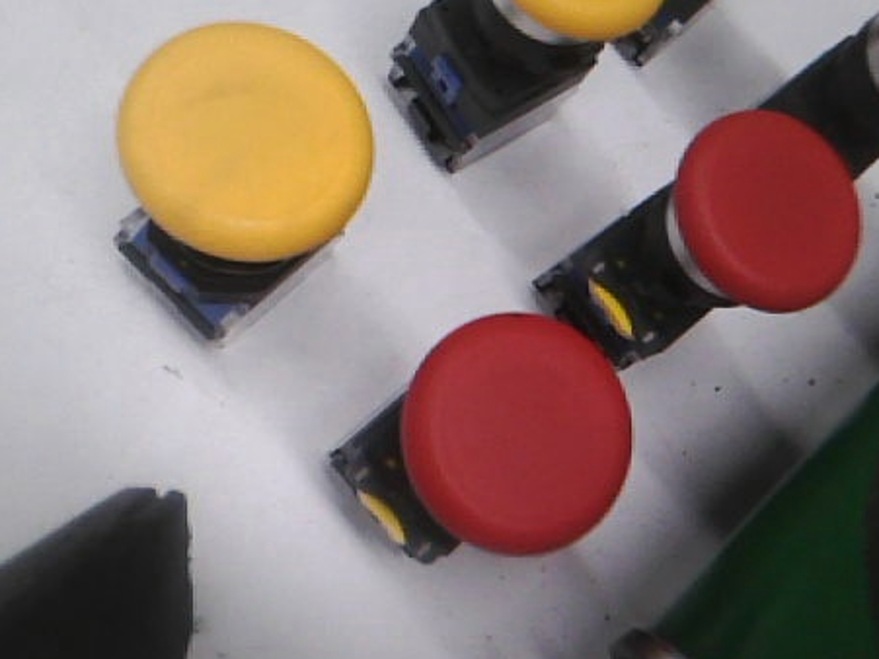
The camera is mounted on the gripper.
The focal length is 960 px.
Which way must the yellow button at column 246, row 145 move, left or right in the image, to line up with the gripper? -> Right.
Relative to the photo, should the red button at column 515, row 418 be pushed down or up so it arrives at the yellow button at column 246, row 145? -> Up.
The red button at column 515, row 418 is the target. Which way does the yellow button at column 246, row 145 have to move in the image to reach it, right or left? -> Right.
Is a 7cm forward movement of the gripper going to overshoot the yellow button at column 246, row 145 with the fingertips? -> Yes.
